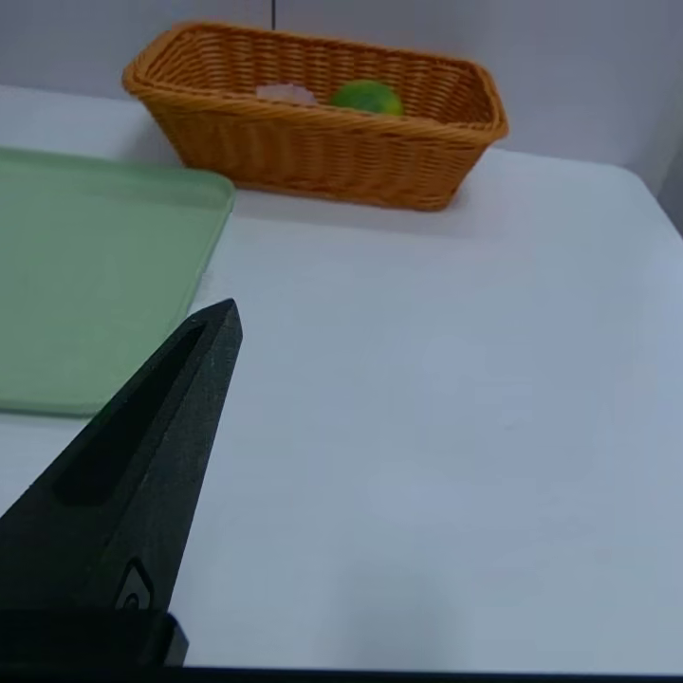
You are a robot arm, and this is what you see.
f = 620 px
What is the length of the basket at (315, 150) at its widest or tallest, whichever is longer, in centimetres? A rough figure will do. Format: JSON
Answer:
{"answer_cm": 27}
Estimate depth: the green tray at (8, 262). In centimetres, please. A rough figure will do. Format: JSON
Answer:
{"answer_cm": 38}
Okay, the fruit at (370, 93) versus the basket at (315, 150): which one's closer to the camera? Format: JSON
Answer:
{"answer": "basket"}
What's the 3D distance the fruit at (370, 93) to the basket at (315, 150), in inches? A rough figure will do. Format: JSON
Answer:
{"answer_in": 5}
